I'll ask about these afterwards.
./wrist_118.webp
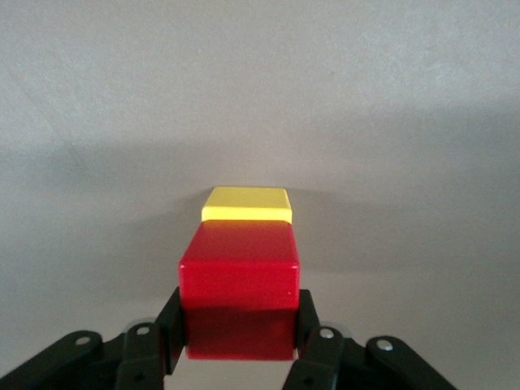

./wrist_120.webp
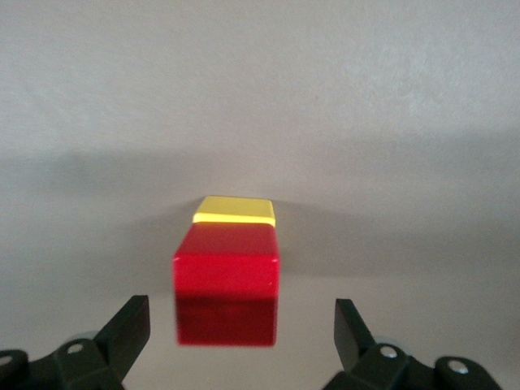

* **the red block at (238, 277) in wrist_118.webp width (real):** 0.050 m
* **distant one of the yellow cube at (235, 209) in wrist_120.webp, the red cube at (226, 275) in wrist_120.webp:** The yellow cube
